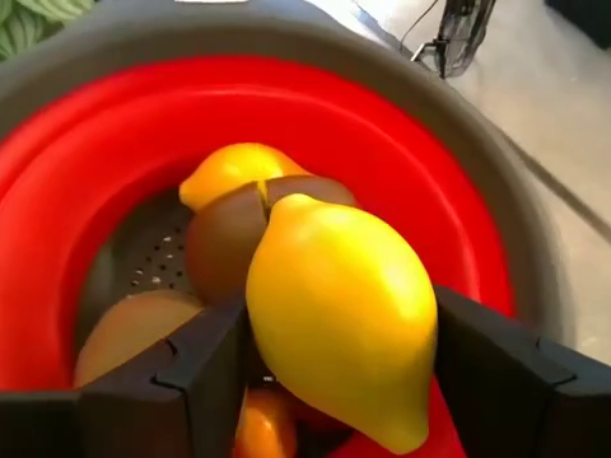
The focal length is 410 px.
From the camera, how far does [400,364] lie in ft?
0.276

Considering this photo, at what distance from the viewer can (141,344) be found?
0.122 m

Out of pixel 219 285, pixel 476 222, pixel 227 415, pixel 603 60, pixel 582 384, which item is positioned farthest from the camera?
pixel 603 60

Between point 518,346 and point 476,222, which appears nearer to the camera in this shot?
point 518,346

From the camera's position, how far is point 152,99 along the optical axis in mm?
165

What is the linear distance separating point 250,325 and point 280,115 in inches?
4.20

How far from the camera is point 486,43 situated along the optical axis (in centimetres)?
205.3

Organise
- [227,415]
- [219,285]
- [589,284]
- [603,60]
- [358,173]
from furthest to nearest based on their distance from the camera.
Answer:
[603,60] > [589,284] > [358,173] > [219,285] > [227,415]

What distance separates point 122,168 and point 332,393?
12.3 cm

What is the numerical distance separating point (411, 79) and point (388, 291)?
11.0 centimetres

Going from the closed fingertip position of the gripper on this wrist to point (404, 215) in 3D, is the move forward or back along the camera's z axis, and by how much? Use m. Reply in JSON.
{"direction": "forward", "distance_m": 0.058}

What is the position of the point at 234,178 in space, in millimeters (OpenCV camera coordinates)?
(-27, -19, 159)

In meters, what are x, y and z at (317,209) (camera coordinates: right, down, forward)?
(0.003, -0.005, 0.098)

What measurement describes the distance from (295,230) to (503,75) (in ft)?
7.240

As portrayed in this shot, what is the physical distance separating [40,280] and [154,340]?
5.1 cm

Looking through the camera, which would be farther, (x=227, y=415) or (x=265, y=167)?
(x=265, y=167)

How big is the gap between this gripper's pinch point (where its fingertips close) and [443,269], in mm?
61

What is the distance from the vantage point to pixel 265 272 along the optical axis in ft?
0.309

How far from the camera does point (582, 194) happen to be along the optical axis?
1.653 metres

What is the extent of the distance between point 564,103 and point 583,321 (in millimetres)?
1098

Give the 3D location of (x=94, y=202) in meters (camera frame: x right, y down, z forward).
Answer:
(-0.081, -0.010, 0.157)

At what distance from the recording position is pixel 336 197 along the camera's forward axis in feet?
0.473

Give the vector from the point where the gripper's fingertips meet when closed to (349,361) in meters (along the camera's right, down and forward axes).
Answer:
(-0.001, 0.009, -0.023)

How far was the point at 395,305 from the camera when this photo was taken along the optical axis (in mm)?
84

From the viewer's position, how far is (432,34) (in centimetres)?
201.0

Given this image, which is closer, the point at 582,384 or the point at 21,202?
the point at 582,384

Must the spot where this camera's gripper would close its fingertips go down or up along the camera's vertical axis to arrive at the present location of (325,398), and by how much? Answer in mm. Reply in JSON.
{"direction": "down", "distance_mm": 19}
